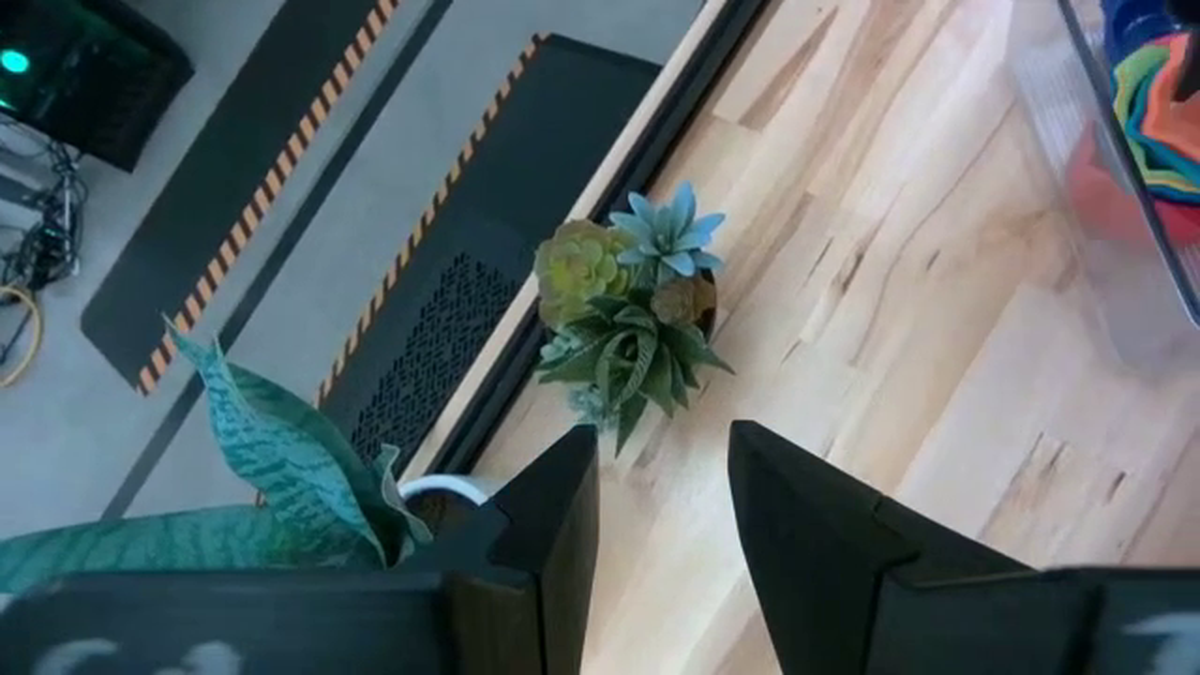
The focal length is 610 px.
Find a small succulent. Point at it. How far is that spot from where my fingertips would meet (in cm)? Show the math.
Where the fingertips would meet: pixel (662, 450), depth ≈ 11.0 cm
Small succulent: pixel (629, 310), depth ≈ 29.2 cm
Ahead = object depth − fingertip depth = 29.2 − 11.0 = 18.2 cm
Right of the fingertips ≈ 0.1 cm
Down from the fingertips ≈ -3.5 cm
Straight-line distance = √(ahead² + right² + down²) = √(18.2² + 0.1² + (-3.5)²) = 18.5 cm
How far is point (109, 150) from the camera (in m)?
2.066
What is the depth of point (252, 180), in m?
1.853
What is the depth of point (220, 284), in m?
1.802
